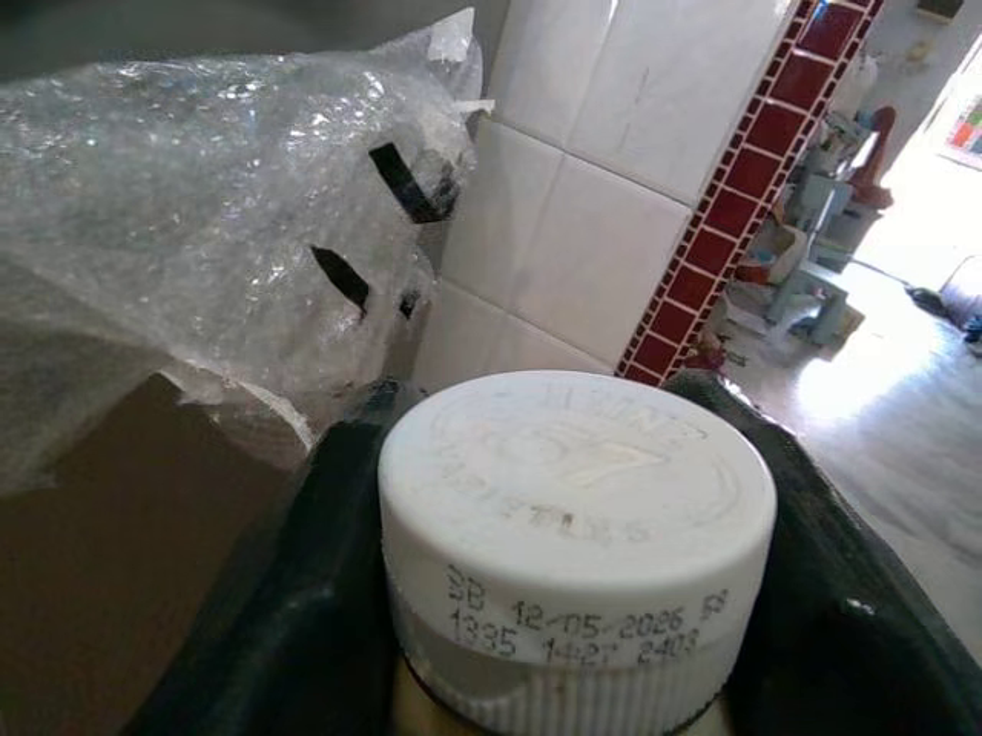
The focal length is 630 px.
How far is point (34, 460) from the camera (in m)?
0.349
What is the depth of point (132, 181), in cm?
28.5
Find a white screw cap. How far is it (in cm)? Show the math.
Location: (576, 523)
Endpoints: (382, 553), (767, 553)
Size in pixels = 767 − 382 = 385 px
Real size ≈ 3.6 cm
Depth = focal length × real size ÷ size in pixels = 630 × 3.6 ÷ 385 = 5.9 cm
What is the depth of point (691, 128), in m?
0.712
